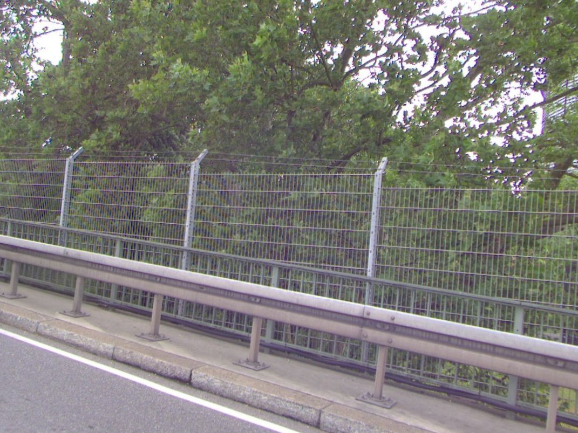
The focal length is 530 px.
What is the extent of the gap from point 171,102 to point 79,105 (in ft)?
12.0

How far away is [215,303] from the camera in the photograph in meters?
5.46

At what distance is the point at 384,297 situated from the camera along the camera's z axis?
262 inches

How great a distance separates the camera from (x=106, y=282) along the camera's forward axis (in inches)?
246

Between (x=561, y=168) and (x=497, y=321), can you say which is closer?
(x=497, y=321)

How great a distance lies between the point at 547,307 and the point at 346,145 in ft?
11.7

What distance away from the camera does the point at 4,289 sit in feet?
25.2

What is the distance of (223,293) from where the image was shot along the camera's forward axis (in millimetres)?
5556

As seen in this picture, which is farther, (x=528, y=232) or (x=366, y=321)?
(x=528, y=232)

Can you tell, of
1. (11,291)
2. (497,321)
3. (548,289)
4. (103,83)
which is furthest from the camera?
(103,83)

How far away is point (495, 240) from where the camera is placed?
5.86 meters

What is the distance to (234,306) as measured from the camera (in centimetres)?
536

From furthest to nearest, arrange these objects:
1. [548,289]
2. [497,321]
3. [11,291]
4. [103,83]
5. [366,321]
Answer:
[103,83] > [11,291] > [497,321] > [548,289] > [366,321]

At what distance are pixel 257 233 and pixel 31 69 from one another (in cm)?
815

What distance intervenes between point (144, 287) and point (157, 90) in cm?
366

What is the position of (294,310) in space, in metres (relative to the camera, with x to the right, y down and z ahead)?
(0.05, 0.88, 5.14)

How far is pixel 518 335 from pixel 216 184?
8523 millimetres

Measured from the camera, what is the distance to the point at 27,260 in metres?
6.94

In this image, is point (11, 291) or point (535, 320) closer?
point (535, 320)

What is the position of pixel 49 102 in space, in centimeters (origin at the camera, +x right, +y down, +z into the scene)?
(-552, -254, 1196)

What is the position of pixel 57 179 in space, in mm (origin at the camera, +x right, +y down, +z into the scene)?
(-8576, -1304, 19153)

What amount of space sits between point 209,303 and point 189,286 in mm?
357

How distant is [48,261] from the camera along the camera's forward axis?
6.74 metres
